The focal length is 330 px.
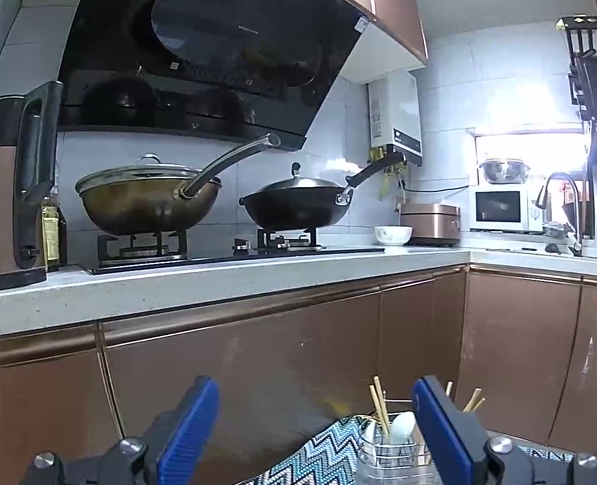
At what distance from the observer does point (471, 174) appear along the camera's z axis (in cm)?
158.7

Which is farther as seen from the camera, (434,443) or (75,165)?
(75,165)

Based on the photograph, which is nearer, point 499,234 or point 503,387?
point 503,387

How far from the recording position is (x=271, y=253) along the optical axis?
2.226 feet

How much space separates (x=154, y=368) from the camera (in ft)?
1.186

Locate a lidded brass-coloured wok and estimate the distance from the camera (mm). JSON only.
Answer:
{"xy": [146, 201], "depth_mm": 552}

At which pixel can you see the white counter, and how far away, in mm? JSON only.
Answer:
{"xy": [162, 291], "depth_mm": 374}

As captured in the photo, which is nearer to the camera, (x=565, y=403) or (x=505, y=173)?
(x=565, y=403)

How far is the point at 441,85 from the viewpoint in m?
1.682

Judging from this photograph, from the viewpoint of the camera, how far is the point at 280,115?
1.081 meters

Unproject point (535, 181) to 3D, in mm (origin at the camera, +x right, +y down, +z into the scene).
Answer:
(1185, -362, 1320)

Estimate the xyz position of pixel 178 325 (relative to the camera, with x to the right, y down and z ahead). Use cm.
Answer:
(-15.5, 10.2, 38.9)

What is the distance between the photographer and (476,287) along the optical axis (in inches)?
41.96

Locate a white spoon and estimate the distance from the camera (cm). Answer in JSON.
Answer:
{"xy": [403, 426], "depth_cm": 35.6}

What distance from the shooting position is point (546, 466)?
0.178ft

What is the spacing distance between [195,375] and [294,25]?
92.3 cm

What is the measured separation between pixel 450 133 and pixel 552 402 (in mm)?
1480

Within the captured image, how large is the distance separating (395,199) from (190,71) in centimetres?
134.3

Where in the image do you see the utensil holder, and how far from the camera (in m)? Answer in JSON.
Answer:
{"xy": [399, 471], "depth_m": 0.322}

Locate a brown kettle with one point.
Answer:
[6,195]

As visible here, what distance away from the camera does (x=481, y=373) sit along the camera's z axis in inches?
40.26

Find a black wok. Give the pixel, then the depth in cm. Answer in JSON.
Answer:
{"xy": [300, 203], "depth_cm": 82.5}

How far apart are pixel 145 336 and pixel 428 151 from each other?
1816 millimetres
